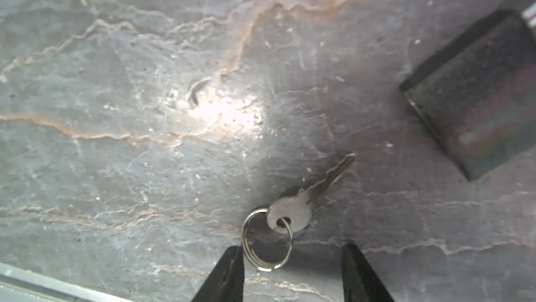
If the photo is trimmed a little at a time from the bottom, which of the black padlock located at column 487, row 98 or the silver key located at column 290, row 207 gets cut off first? -> The silver key
Reading the image from its left edge, does the black padlock located at column 487, row 98 come later than the silver key located at column 290, row 207? -> Yes
Going sideways from the left border of the picture to the silver key located at column 290, row 207, would the path cross the black padlock located at column 487, row 98's horizontal position? -> No
